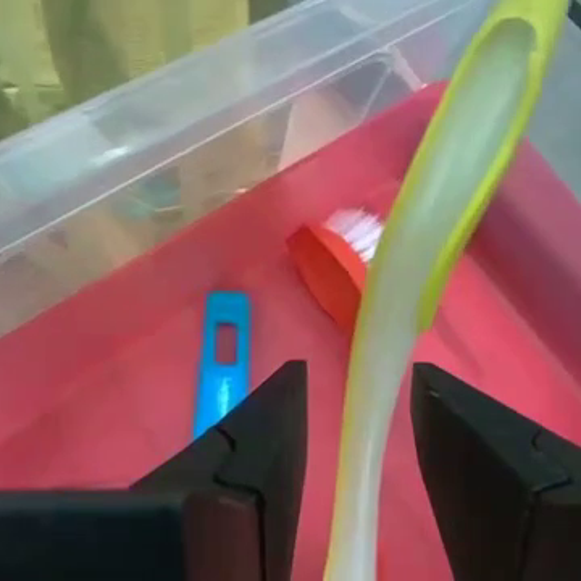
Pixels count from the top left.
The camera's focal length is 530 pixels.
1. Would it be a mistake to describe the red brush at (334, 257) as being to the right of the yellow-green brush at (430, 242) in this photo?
yes
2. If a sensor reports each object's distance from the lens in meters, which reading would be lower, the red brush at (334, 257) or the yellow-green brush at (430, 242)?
the yellow-green brush
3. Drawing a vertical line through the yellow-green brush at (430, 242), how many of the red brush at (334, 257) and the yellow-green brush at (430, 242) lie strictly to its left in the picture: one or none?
one
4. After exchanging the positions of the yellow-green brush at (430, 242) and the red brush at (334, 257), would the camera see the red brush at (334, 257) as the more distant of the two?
no
